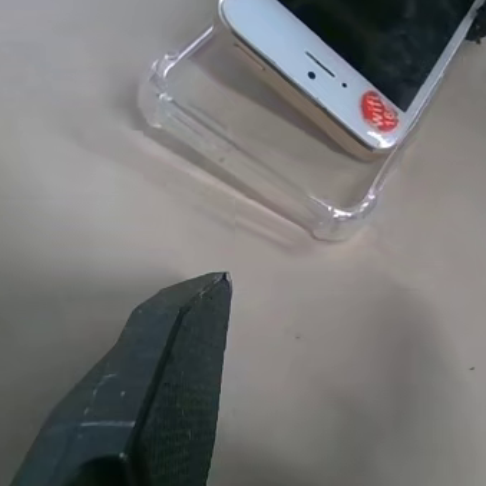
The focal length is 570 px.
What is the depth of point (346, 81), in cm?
13.8
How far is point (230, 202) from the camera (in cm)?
12.6
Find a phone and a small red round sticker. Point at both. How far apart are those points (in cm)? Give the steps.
Phone: at (350, 16), depth ≈ 14.5 cm
Small red round sticker: at (379, 113), depth ≈ 14.0 cm
Gap across the image ≈ 2.8 cm
Depth gap = 14.5 - 14.0 = 0.5 cm
Straight-line distance = √(gap across the image² + depth gap²) = √(2.8² + 0.5²) = 2.8 cm
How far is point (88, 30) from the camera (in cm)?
12.9
